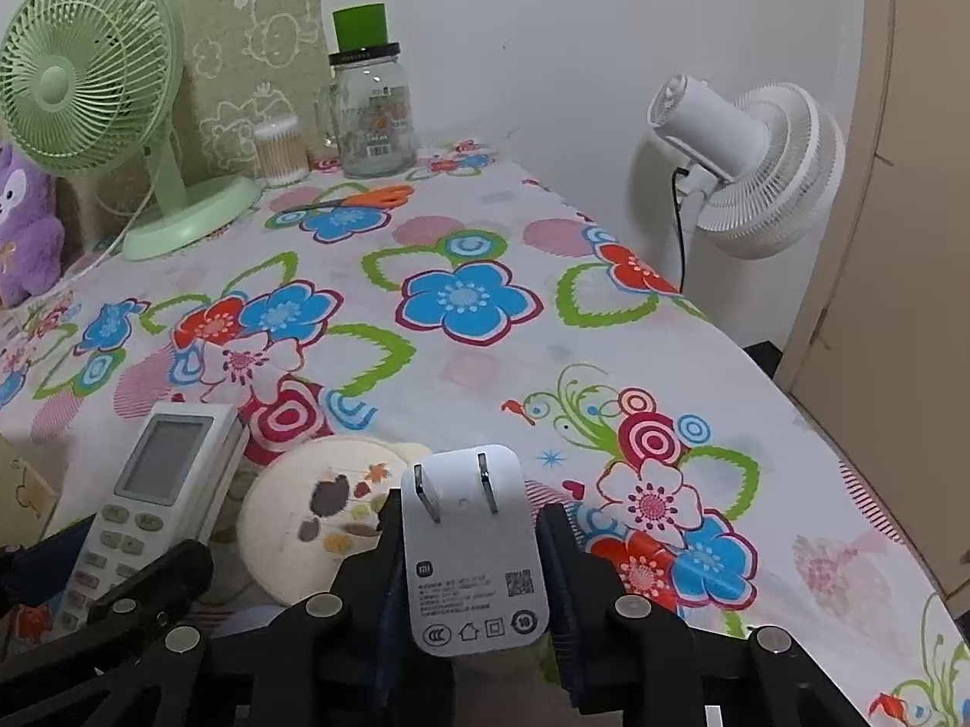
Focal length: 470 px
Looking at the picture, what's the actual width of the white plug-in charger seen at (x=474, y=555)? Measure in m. Close to 0.028m.
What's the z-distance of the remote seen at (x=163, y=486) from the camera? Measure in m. It's about 0.135m away.
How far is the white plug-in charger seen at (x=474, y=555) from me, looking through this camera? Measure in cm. 9.3cm or so.
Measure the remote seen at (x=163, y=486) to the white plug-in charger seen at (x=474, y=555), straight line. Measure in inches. My estimate is 4.6in.
